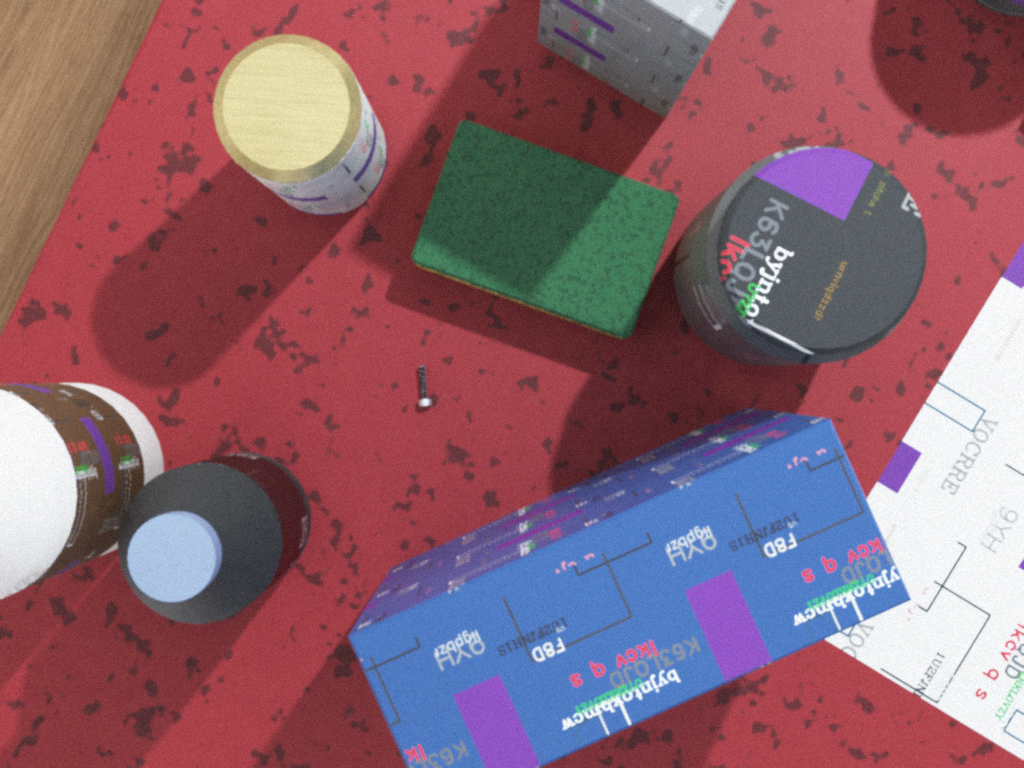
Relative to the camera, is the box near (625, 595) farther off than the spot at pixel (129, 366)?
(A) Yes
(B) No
B

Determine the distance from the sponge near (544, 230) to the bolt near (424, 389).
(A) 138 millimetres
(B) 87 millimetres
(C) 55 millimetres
B

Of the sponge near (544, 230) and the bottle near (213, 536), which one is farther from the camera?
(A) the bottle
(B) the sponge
B

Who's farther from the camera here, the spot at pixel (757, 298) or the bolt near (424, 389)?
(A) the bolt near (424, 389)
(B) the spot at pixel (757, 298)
A

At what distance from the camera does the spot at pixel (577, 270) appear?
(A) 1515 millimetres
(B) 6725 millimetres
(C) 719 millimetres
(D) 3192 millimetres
C

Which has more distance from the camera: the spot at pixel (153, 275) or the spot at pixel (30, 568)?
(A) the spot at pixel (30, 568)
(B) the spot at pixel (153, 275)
B

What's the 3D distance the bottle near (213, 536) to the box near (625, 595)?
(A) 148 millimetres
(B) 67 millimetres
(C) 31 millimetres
A

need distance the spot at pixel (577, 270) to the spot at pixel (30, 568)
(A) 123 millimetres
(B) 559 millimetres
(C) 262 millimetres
C

